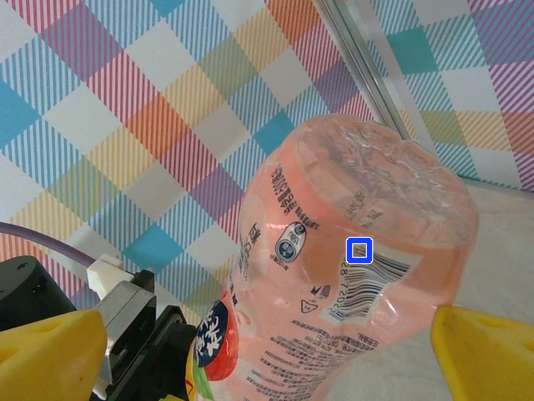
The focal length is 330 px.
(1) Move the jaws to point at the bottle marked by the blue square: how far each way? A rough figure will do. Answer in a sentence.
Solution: The gripper is lined up with the bottle marked by the blue square once it moves 1 inch to the right and 1 inch up.
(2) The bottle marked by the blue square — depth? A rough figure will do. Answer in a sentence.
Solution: The distance between the lens and the bottle marked by the blue square is 4 inches.
